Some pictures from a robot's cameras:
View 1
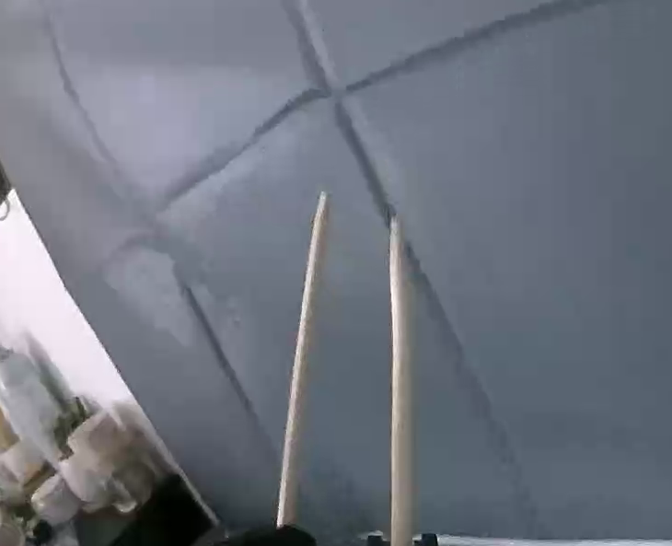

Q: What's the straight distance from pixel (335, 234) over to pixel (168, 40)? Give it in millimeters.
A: 170 mm
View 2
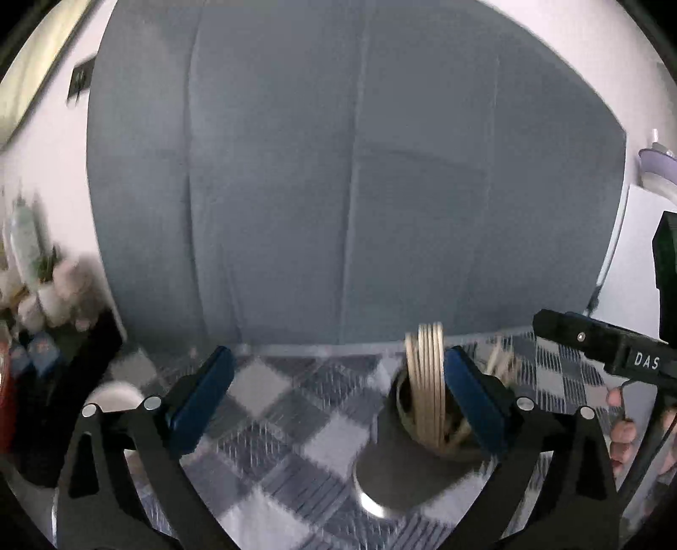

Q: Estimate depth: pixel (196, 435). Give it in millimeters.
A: 67 mm
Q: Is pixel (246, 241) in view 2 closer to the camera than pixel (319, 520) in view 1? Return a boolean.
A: true
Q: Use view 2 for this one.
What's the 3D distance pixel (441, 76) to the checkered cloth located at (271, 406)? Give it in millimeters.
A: 502 mm
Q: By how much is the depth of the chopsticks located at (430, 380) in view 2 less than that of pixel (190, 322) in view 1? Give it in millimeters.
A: 247 mm
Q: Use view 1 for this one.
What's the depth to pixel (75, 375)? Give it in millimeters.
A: 625 mm
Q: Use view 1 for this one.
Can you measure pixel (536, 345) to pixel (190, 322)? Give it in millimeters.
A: 275 mm
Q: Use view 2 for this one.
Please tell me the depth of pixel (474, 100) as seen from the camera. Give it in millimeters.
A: 269 mm
